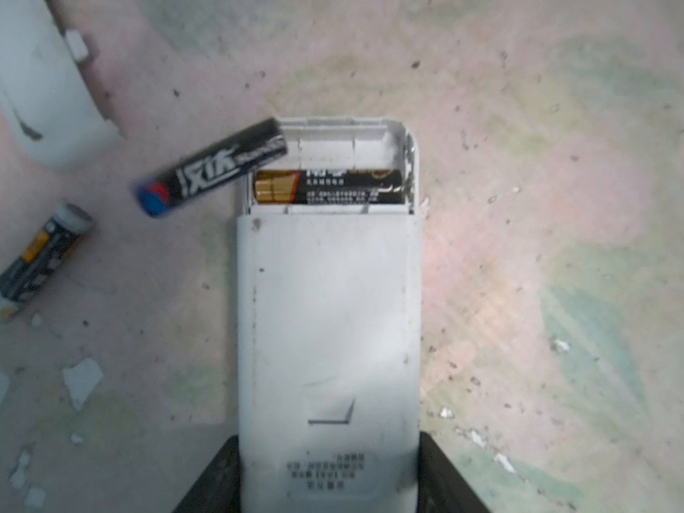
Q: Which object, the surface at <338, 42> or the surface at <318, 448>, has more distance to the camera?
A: Probably the surface at <338, 42>.
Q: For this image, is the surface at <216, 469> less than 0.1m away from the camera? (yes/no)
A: Yes
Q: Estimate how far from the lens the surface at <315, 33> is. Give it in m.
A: Maybe 0.102m.
